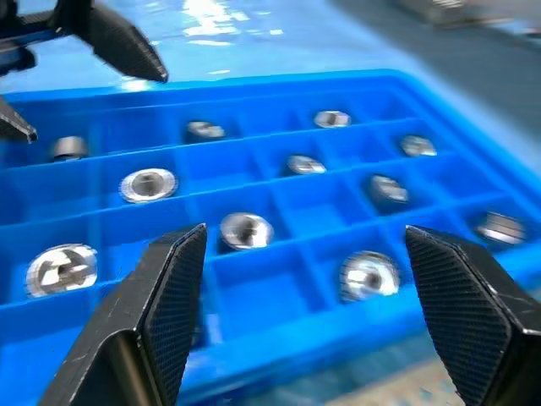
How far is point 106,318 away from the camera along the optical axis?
61 millimetres

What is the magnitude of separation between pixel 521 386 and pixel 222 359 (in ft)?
0.32

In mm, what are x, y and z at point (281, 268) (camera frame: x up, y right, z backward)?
(-40, 9, -204)

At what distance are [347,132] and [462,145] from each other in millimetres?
93

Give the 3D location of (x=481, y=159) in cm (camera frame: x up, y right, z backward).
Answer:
(3.4, 16.4, -25.2)

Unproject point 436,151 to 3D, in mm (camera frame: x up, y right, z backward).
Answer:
(46, 149, -290)

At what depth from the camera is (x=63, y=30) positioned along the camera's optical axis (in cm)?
17.5

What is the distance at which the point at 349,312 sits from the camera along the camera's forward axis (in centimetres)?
14.8

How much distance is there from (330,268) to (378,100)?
0.19 m

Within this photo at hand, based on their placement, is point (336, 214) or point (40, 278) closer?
point (40, 278)

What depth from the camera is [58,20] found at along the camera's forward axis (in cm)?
17.1

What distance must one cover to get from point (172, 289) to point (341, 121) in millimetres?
258

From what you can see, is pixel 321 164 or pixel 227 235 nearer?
pixel 227 235

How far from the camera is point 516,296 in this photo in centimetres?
6.5

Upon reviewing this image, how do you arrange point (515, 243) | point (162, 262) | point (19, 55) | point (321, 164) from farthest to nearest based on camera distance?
point (321, 164) → point (515, 243) → point (19, 55) → point (162, 262)

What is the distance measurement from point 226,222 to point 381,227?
9.8 cm

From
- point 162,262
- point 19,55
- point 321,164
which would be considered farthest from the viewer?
point 321,164

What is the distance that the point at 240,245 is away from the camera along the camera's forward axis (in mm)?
203

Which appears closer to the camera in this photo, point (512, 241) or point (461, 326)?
point (461, 326)

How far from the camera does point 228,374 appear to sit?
12.6 centimetres

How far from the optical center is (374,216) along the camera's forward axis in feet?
0.72

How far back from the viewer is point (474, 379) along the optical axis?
0.227 feet

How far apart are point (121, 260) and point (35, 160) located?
0.11 meters
